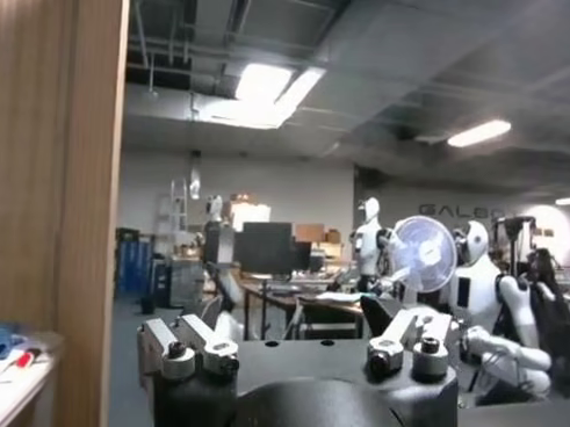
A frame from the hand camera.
Q: How much distance separates the camera from the spot at (x=230, y=135)?
(A) 4.3 meters (B) 7.4 meters
A: B
Q: The spot at (x=118, y=396) and the spot at (x=405, y=45): how much farther off is the second one?
(A) 4.8 meters (B) 8.2 meters (C) 1.7 meters (D) 2.8 meters
A: C
Q: Give me the range from the camera to the spot at (x=189, y=276).
(A) 6.0 meters (B) 11.5 meters (C) 42.9 meters (D) 22.2 meters
A: A
Q: Quick one: the spot at (x=355, y=241) or the spot at (x=208, y=72), which is farther out from the camera?
(A) the spot at (x=208, y=72) (B) the spot at (x=355, y=241)
A: A
Q: What distance is there between the spot at (x=405, y=45) and the spot at (x=189, y=276)?
(A) 2.8 meters (B) 4.4 meters (C) 6.7 meters
A: B
Q: How far from the spot at (x=509, y=43) is the spot at (x=208, y=72)?
(A) 3.7 meters (B) 5.2 meters
A: A
Q: If I'm looking through this camera, how far away is the spot at (x=509, y=43)?
(A) 1.1 meters (B) 0.6 meters (C) 2.2 meters (D) 4.1 meters
A: D
